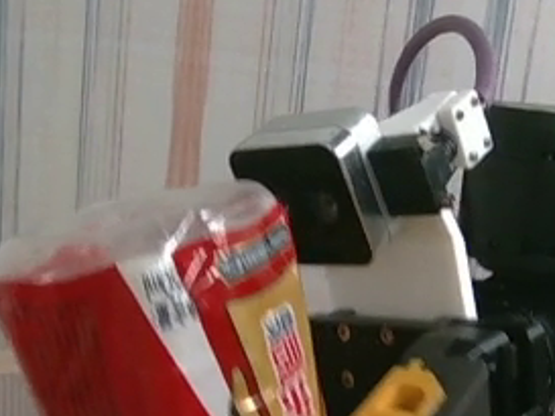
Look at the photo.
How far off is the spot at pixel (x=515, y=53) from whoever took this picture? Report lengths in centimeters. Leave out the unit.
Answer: 71.7
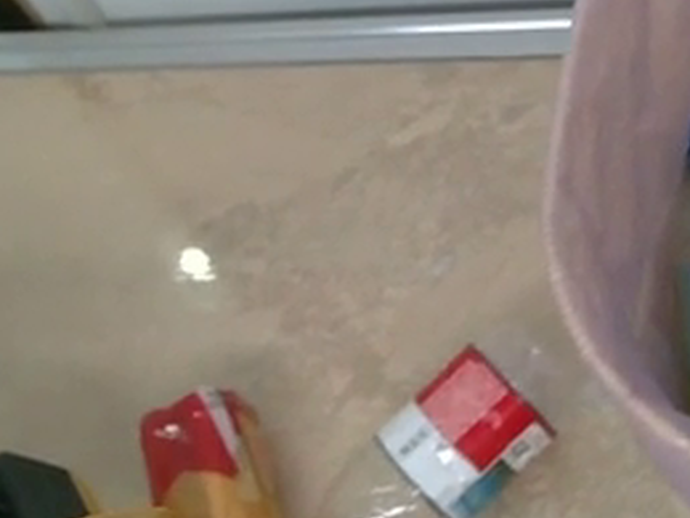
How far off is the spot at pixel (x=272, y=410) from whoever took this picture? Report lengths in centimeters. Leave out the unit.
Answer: 61.0
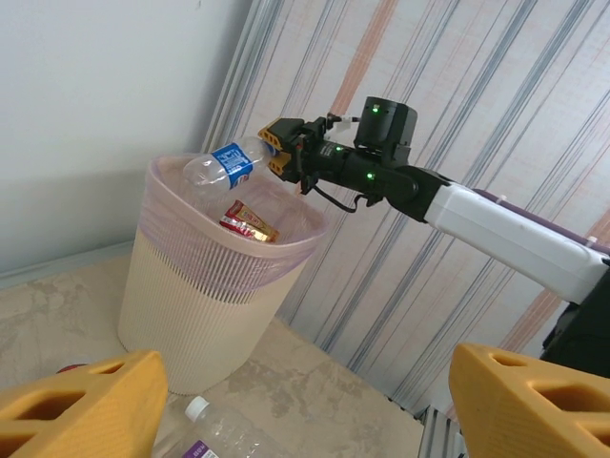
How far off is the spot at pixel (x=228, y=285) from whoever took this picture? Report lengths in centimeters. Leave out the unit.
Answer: 47.5
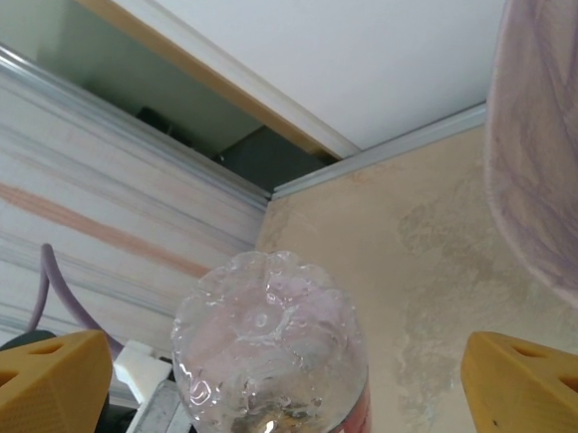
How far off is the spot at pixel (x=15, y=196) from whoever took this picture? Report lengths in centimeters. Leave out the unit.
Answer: 76.0
